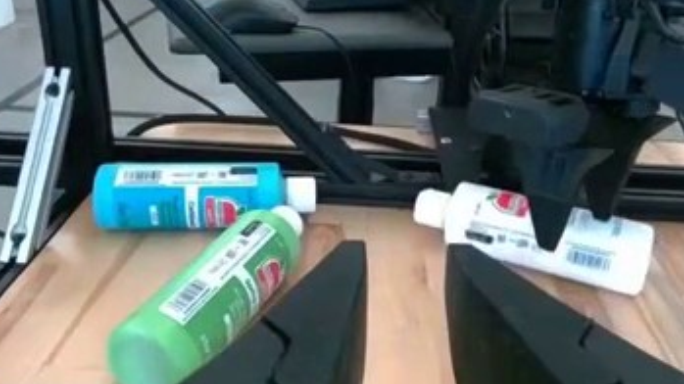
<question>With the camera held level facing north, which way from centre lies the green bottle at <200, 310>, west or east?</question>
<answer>West</answer>
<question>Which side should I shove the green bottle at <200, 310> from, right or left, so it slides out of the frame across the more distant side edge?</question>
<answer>Left</answer>
